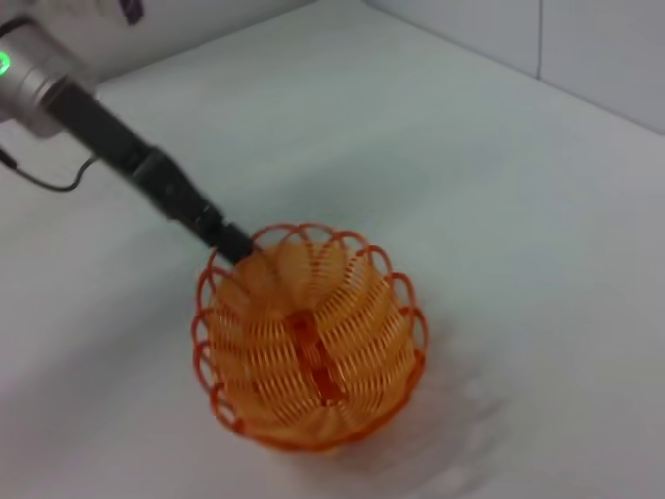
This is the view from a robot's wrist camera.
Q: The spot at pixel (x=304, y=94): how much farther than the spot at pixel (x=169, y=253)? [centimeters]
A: 15.9 centimetres
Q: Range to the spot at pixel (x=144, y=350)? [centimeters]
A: 40.4 centimetres
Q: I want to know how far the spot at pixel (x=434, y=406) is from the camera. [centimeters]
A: 33.1 centimetres
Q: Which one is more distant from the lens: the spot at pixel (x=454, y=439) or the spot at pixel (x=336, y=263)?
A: the spot at pixel (x=336, y=263)
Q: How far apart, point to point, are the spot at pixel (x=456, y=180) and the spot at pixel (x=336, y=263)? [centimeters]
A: 14.1 centimetres
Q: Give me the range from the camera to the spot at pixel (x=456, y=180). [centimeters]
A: 47.6 centimetres
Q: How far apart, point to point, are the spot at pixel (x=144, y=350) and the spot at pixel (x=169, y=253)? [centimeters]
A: 9.7 centimetres
